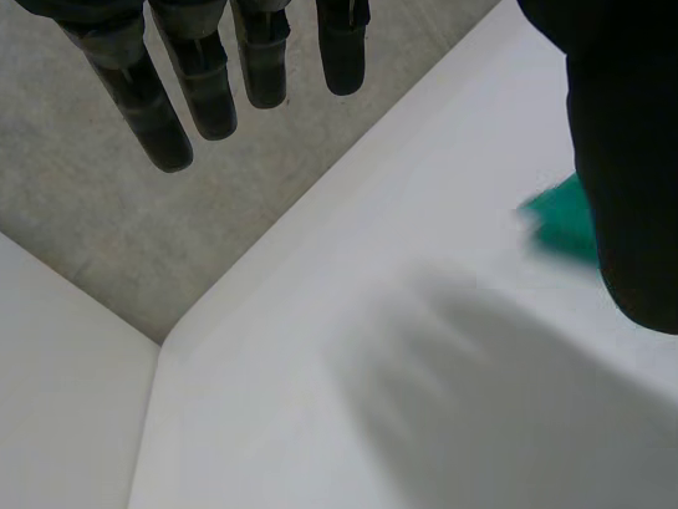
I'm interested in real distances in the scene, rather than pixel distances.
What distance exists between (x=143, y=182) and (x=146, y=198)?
20 millimetres

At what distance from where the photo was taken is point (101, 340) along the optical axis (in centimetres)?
55.9

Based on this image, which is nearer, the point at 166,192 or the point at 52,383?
the point at 52,383

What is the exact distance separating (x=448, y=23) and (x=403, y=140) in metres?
0.214

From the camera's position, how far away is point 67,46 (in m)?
0.561

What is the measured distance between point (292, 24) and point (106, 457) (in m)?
0.514

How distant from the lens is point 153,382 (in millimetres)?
562

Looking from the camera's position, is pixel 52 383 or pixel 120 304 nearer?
pixel 52 383

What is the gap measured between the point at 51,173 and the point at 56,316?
0.585ft

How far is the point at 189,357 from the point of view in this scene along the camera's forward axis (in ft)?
1.735

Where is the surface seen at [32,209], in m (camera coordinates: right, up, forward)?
(-0.367, 0.054, 0.600)

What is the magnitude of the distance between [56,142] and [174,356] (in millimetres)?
286

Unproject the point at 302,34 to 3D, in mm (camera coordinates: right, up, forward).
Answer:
(-44, 272, 613)

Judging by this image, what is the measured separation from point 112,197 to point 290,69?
27.2cm

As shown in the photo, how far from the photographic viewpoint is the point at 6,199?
0.590m

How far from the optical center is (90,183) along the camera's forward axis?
1.989ft

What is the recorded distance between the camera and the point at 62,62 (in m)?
0.564

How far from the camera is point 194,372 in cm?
48.9

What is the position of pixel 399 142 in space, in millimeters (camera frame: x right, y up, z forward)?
(69, 126, 556)

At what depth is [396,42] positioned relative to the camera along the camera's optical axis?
642 millimetres
